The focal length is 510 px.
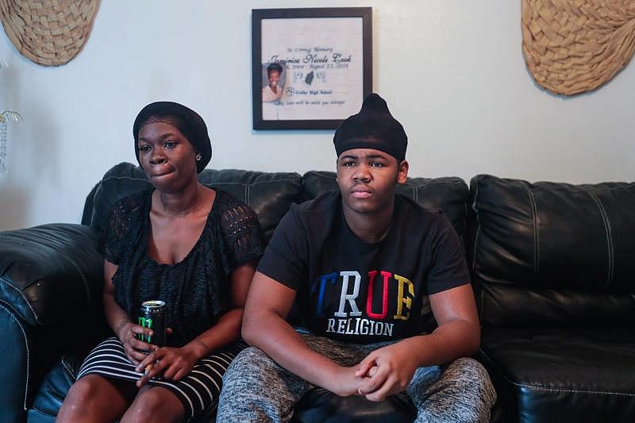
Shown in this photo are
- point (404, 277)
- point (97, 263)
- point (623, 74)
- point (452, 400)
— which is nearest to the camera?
point (452, 400)

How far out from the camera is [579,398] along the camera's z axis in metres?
1.18

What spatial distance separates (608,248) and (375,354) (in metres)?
1.07

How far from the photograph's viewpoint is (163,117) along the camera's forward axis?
1361mm

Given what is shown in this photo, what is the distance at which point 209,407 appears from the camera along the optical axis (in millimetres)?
1179

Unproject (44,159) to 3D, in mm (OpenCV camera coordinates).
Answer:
(-1153, -221, 2156)

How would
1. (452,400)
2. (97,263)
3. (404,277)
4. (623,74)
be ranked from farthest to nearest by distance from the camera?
(623,74) → (97,263) → (404,277) → (452,400)

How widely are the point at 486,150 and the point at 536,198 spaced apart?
1.29 feet

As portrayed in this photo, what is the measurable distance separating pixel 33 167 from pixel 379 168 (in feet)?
5.36

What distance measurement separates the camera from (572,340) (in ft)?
4.88

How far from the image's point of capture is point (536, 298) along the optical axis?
1.72 metres

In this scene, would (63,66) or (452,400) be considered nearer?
(452,400)

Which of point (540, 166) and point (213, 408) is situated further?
point (540, 166)

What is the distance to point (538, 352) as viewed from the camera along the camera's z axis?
1.36m

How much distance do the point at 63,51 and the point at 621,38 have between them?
2.24 meters

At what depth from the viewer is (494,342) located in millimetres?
1494

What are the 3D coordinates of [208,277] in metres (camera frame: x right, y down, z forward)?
(-0.29, 0.18, 1.37)

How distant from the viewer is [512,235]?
1702 millimetres

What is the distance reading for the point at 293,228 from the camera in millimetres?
1313

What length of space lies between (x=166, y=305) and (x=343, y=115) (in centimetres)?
111

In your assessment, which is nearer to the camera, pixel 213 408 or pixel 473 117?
pixel 213 408

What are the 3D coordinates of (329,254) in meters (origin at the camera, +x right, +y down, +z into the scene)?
(0.03, 0.11, 1.33)

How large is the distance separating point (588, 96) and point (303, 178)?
120 centimetres
